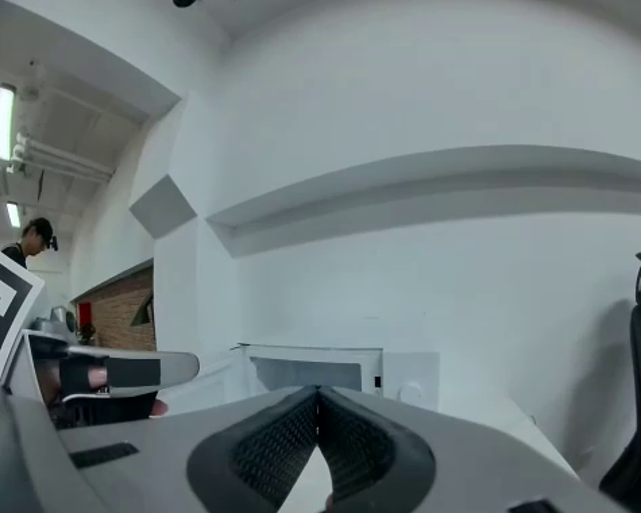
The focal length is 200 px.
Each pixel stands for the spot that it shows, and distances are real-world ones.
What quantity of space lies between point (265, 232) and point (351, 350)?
62.2 centimetres

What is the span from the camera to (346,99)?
2.006ft

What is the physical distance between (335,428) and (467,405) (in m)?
0.69

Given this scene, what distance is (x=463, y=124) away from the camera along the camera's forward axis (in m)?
0.46

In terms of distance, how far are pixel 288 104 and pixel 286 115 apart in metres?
0.06

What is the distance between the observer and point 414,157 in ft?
1.68

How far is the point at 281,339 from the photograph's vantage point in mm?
727

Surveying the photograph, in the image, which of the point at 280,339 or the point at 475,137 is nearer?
the point at 475,137

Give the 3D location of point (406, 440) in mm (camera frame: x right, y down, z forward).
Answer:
(28, 58, 46)

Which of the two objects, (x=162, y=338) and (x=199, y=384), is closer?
(x=199, y=384)

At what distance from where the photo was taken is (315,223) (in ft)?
2.46

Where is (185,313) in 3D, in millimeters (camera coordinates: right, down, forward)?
(-537, 215, 703)

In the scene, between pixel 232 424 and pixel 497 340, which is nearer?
pixel 232 424

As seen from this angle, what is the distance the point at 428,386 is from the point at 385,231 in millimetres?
481

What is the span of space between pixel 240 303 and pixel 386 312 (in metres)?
0.60

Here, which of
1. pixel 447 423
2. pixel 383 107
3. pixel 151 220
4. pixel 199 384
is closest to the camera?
pixel 447 423

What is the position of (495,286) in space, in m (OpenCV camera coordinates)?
(0.523, 0.077, 0.490)

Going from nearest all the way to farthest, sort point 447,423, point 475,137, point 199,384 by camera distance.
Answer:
1. point 447,423
2. point 199,384
3. point 475,137

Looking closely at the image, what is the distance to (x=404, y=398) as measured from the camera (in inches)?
10.76

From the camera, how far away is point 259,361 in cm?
48.0

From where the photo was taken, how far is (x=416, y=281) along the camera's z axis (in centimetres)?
58.5

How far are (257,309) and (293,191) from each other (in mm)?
480

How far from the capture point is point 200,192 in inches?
30.53
